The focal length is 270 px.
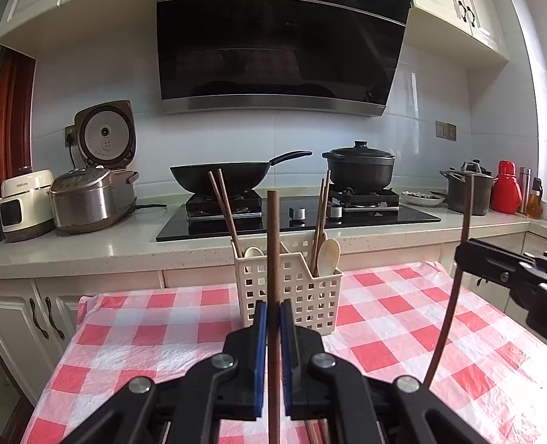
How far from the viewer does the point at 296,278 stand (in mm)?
353

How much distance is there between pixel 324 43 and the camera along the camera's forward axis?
818 millimetres

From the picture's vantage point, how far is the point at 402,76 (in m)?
1.130

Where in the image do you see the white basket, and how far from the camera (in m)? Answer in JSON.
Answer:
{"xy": [297, 292], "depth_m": 0.359}

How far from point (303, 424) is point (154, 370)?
218mm

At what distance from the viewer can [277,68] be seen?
874 mm

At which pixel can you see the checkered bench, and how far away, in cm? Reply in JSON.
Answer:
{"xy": [384, 331], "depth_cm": 39.1}

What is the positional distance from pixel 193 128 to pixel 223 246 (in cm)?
68.5

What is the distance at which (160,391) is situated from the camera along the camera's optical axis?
0.218 feet

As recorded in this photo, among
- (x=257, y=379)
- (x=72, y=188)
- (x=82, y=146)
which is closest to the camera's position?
(x=257, y=379)

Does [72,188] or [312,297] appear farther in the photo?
[72,188]

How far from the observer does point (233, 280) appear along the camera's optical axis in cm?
57.6

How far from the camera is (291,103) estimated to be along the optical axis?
3.227ft

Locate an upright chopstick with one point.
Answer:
(274, 270)

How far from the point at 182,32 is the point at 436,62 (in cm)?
132.6

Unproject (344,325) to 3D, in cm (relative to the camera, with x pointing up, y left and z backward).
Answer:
(-17.2, -12.1, -42.0)

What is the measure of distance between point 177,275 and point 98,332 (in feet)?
0.706

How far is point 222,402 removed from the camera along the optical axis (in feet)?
0.209

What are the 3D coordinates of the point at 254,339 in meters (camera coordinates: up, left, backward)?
(-0.042, 0.007, -0.090)

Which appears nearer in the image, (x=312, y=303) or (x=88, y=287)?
(x=312, y=303)
